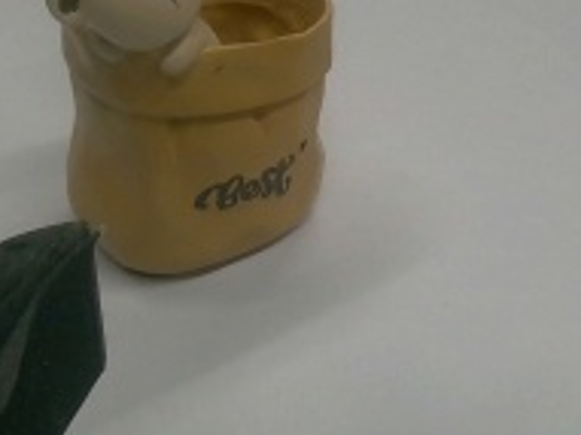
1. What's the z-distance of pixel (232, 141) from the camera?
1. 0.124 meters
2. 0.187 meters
2
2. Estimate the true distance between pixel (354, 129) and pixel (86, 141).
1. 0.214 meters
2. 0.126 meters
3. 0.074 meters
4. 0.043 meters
2
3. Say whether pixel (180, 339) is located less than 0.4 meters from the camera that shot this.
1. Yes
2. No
1
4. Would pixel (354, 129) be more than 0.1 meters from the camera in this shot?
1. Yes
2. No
1
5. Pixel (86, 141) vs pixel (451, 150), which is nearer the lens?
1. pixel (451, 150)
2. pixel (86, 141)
2
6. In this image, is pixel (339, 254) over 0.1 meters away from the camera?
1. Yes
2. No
1
